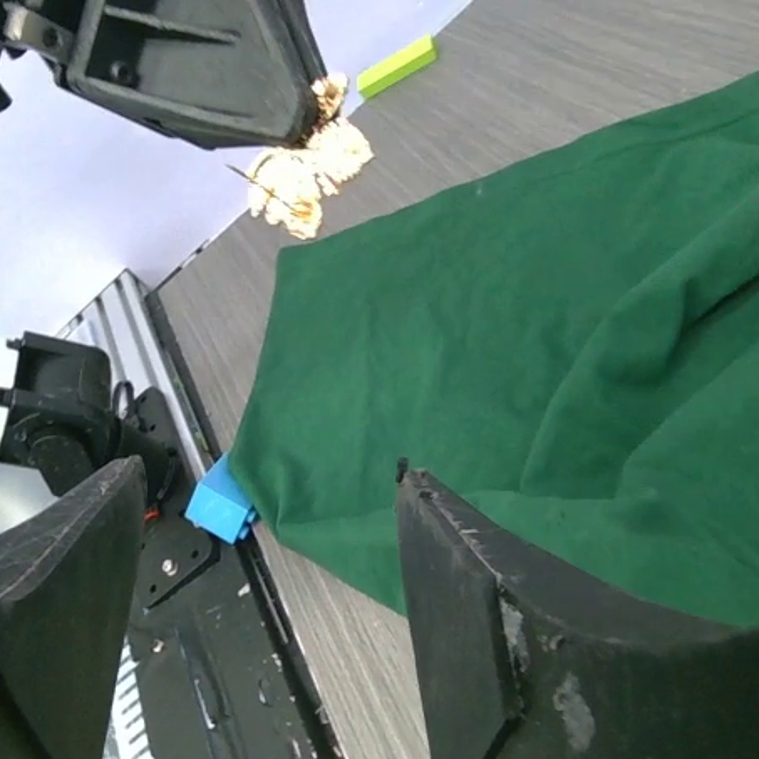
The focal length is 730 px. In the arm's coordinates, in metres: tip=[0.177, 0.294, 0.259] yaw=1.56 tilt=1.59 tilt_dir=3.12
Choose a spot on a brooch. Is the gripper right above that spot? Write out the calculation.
Brooch: at (309, 163)
Spot straight below the gripper: (600, 754)
Gap right in the image ~ 0.024 m, after correcting for the viewing angle (in raw pixels, the point is left of the landing spot)
Gap up in the image ~ 0.077 m
Image right, in the arm's axes = (cos(yaw), sin(yaw)) = (cos(1.56), sin(1.56)) = (0.011, 1.000)
Image up, in the arm's axes = (-sin(yaw), cos(yaw)) = (-1.000, 0.011)
Move = gap right * image right + gap up * image up = 0.024 * (0.011, 1.000) + 0.077 * (-1.000, 0.011) = (-0.077, 0.025) m
New position = tip + move = (0.177, 0.294) + (-0.077, 0.025) = (0.100, 0.319) m
Length of the move = sqrt((-0.077)**2 + 0.025**2) = 0.081 m
Lined up (within 0.02 m)? 0.081 >= 0.02, so no
